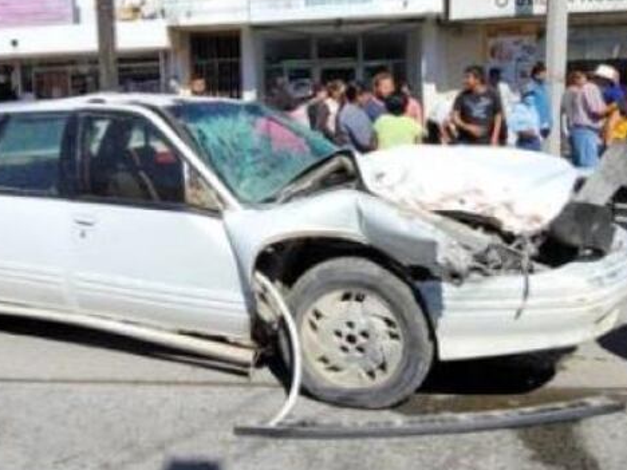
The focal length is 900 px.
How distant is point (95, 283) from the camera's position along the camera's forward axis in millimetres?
4934

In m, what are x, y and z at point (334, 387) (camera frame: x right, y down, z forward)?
(0.09, 0.73, 4.33)

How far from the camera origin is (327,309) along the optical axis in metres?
4.31

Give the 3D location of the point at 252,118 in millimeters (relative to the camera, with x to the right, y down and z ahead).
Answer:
(-374, -706, 5464)

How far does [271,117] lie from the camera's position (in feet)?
18.5

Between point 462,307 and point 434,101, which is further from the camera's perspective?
point 434,101

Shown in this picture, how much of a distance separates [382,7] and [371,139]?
753 centimetres

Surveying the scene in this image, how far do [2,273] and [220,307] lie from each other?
1.57 metres

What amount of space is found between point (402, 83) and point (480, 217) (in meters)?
13.2

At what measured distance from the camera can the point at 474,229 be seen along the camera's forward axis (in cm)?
458

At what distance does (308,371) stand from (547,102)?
7.58m

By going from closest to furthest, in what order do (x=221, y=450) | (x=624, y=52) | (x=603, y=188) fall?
(x=221, y=450) < (x=603, y=188) < (x=624, y=52)

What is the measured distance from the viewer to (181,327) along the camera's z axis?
476 centimetres

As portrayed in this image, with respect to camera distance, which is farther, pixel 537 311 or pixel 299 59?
pixel 299 59

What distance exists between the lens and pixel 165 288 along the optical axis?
4701 millimetres

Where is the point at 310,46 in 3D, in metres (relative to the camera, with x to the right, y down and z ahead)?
(-0.08, -3.69, 17.70)

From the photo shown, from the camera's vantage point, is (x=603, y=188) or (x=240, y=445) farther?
(x=603, y=188)

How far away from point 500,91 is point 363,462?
6826 mm

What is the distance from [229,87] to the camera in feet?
59.6

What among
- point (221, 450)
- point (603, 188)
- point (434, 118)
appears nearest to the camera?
point (221, 450)

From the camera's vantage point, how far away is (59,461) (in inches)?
148

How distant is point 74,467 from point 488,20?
13664 millimetres

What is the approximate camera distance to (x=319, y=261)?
14.9ft
